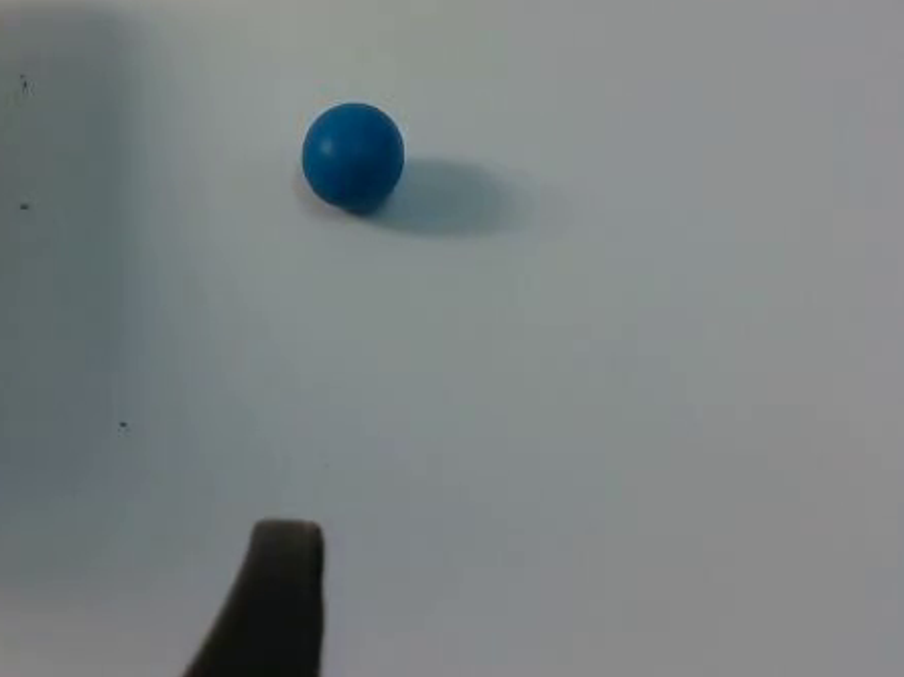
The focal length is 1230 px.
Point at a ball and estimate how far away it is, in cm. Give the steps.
Location: (352, 153)
Edge pixels: (328, 204), (377, 108)
Size in pixels = √((377 - 328)² + (204 - 108)²) = 108 px
Physical size ≈ 4.2 cm
Distance from the camera = focal length · physical size / size in pixels = 1230 · 4.2 / 108 = 47.8 cm
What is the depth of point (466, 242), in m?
0.492
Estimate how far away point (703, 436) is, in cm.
43.6
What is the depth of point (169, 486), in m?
0.419
